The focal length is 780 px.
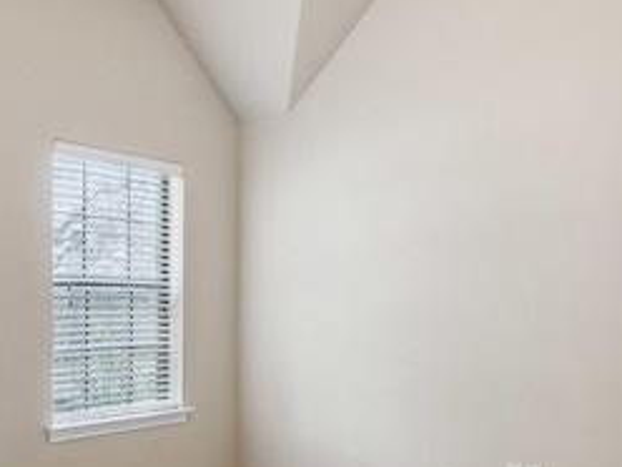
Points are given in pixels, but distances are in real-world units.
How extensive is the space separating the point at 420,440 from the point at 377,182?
56.9 inches

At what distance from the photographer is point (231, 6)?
4.39 m

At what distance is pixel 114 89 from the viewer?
169 inches

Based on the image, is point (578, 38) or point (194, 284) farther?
point (194, 284)

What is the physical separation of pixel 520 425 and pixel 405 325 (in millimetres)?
818

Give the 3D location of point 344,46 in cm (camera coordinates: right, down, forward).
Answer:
(19, -105, 459)

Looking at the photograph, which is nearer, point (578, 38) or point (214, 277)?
point (578, 38)

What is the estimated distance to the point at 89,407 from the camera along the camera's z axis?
411 centimetres

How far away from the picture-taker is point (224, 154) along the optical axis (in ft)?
16.2

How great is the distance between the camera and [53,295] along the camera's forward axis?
12.9ft

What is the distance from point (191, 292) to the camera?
465 centimetres

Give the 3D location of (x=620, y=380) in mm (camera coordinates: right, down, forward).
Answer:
(1415, 678, 3520)

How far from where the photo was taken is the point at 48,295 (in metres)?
3.88

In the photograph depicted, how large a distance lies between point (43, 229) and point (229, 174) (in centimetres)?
140

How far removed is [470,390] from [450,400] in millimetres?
129

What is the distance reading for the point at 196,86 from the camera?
4.79 m

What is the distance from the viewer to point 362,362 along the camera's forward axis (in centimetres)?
437

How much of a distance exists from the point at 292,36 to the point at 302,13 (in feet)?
0.47

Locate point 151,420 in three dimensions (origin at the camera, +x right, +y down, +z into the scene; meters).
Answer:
(-0.91, 1.07, 4.31)

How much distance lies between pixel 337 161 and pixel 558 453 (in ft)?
6.60

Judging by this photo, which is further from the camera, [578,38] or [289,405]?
[289,405]
